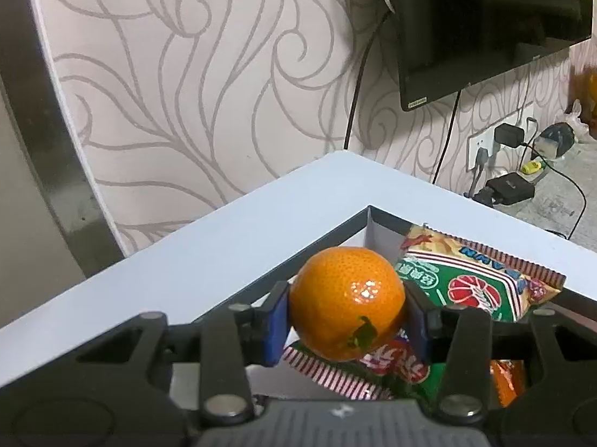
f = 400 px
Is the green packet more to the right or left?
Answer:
Right
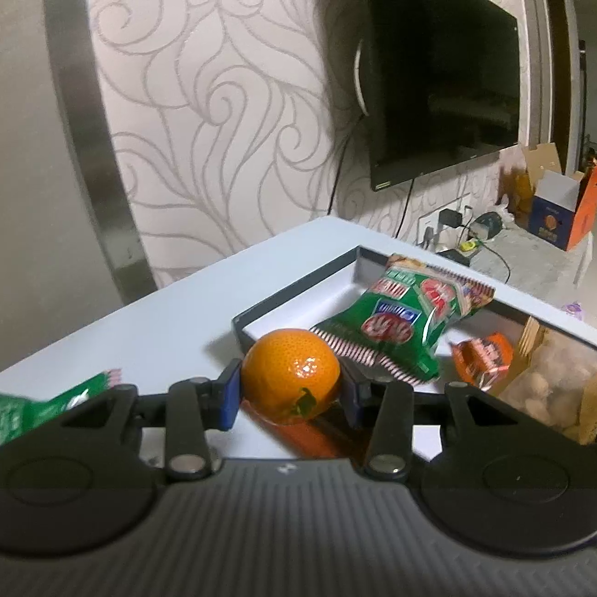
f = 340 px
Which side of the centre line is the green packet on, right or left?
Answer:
Right
